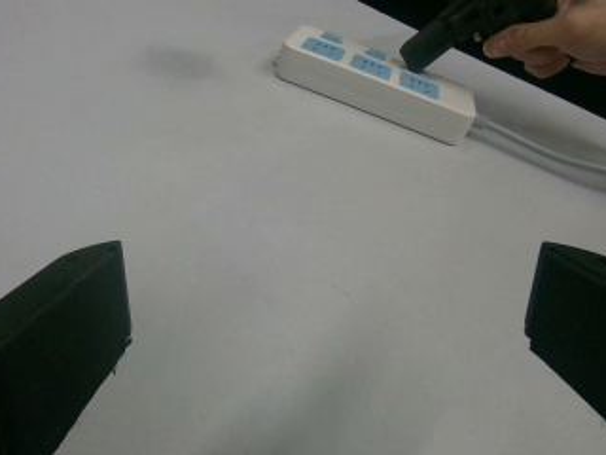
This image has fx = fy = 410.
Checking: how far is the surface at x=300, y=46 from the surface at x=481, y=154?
17 cm
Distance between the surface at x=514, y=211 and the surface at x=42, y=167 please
30 cm
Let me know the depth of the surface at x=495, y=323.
21 cm
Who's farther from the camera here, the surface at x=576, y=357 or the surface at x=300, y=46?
the surface at x=300, y=46
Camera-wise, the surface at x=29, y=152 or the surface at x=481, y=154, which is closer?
the surface at x=29, y=152
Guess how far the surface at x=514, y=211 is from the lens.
30 cm
